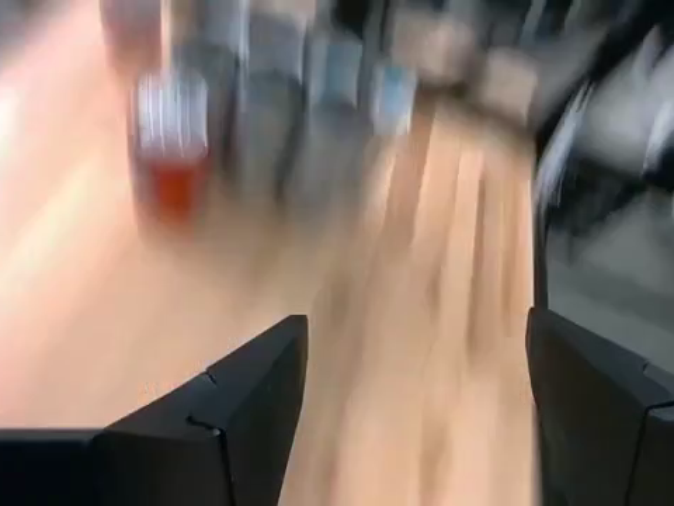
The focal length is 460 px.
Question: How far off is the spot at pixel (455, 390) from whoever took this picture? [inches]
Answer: Roughly 19 in.

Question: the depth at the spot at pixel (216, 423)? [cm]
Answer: It's 6 cm away.

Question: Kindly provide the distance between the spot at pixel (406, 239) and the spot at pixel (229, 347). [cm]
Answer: roughly 28 cm

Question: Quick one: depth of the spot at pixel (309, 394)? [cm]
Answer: About 45 cm.

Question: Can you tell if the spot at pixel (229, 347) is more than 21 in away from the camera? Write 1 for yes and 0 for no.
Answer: 0

